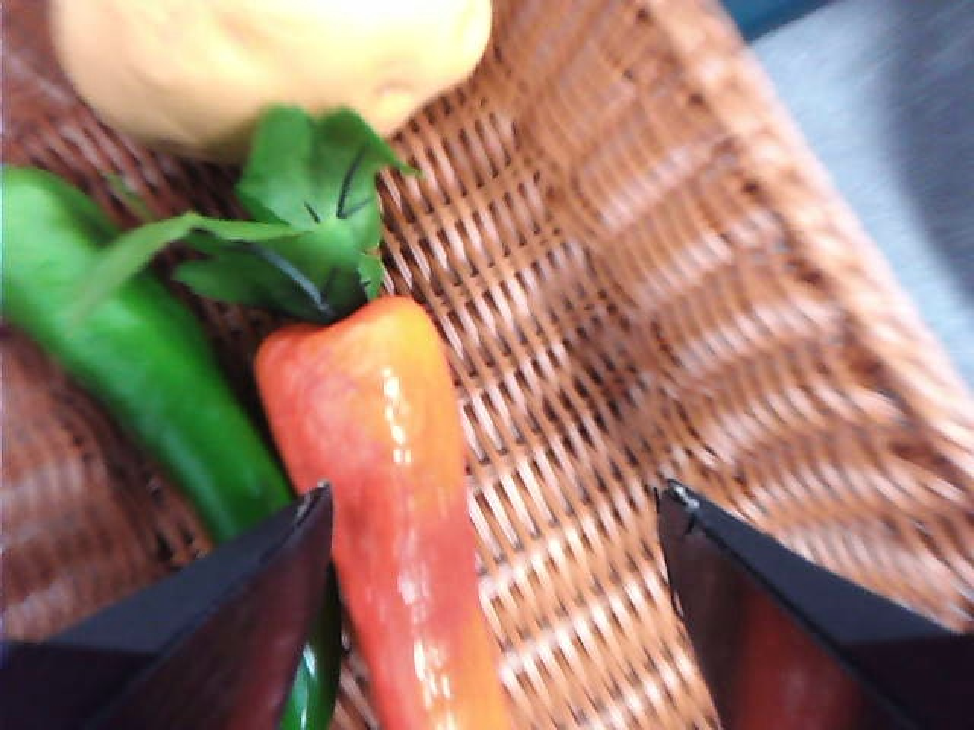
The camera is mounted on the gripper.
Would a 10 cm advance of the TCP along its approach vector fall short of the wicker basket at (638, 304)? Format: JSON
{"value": false}
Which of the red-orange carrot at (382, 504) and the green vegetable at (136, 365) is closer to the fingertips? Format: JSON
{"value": "red-orange carrot"}
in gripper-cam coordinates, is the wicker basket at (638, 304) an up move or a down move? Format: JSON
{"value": "up"}
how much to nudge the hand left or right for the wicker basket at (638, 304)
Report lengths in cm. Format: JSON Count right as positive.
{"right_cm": 3.8}
